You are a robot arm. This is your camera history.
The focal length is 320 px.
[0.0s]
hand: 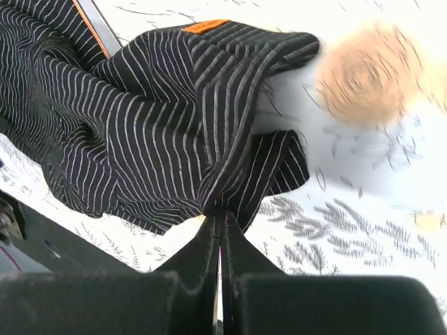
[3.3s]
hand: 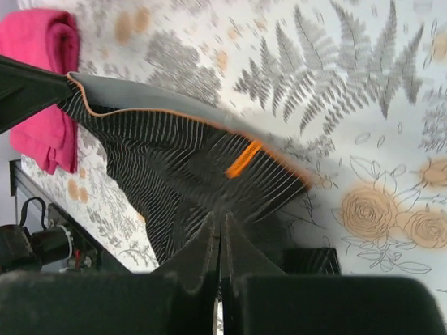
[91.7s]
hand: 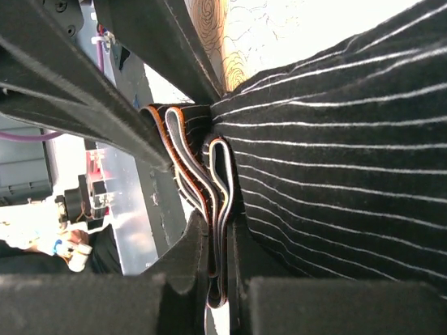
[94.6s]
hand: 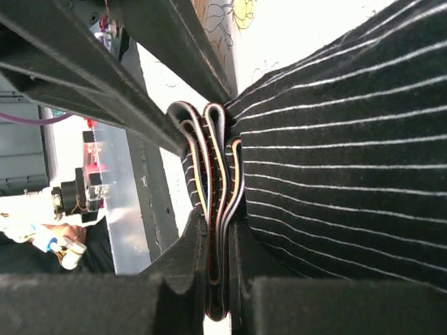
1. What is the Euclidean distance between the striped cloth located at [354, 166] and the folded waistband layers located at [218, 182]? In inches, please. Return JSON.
{"value_in": 2}
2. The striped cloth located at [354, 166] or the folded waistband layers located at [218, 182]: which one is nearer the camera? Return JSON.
{"value": "striped cloth"}
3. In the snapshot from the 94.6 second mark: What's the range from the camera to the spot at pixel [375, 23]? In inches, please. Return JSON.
{"value_in": 3}
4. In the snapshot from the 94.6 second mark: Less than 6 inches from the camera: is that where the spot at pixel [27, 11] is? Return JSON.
{"value": true}
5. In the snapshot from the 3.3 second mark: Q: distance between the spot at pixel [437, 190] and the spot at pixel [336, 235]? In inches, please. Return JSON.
{"value_in": 3}
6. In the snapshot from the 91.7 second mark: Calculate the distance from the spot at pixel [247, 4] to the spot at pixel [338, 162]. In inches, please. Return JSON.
{"value_in": 3}
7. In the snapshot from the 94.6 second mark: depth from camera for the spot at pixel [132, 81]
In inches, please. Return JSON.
{"value_in": 5}
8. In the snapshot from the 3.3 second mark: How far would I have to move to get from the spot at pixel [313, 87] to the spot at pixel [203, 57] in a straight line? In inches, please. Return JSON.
{"value_in": 5}
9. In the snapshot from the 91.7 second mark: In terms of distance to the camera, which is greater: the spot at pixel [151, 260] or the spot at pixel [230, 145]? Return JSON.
{"value": "spot at pixel [151, 260]"}
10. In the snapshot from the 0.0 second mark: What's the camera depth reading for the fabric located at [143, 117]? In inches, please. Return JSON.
{"value_in": 7}
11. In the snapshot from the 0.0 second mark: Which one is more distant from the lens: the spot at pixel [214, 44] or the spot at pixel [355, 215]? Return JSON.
{"value": "spot at pixel [355, 215]"}
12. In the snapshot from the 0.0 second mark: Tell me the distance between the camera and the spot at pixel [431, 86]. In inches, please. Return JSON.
{"value_in": 5}
